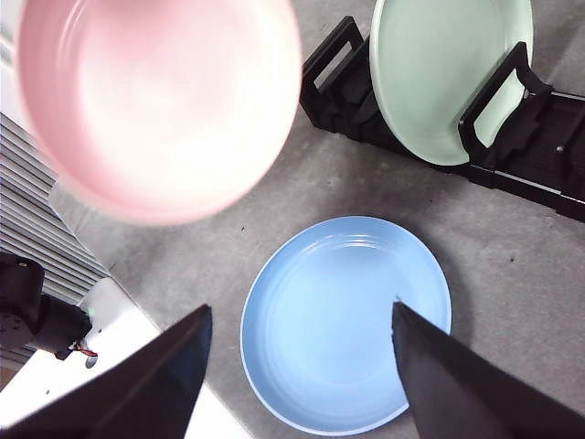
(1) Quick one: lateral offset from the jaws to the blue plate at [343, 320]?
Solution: Right 40 millimeters
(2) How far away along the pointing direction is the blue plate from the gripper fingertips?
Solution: 217 millimeters
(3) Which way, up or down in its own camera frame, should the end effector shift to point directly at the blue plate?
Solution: Down
